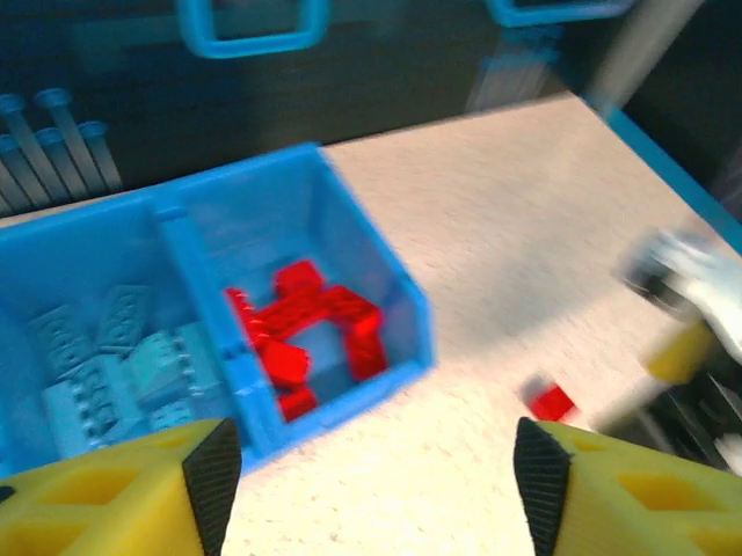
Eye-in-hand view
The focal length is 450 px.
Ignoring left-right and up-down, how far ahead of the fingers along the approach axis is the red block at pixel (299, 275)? Looks like 33 centimetres.
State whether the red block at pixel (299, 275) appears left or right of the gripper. Left, as far as I can tell.
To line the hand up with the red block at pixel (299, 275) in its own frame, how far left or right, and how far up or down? It's 8 centimetres left and 13 centimetres down.
